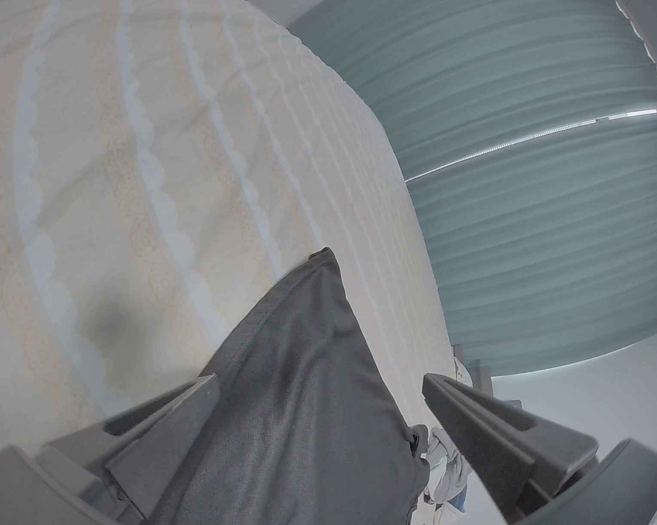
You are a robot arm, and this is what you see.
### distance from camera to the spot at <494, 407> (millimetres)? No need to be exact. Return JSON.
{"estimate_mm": 56}

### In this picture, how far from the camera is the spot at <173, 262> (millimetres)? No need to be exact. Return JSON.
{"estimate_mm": 116}

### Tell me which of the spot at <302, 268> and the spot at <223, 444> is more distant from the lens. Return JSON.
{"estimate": "spot at <302, 268>"}

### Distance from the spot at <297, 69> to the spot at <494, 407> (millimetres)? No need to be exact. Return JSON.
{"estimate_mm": 514}

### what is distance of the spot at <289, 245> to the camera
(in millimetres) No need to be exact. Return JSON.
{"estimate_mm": 210}

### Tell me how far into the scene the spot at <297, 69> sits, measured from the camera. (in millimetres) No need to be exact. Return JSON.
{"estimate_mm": 341}

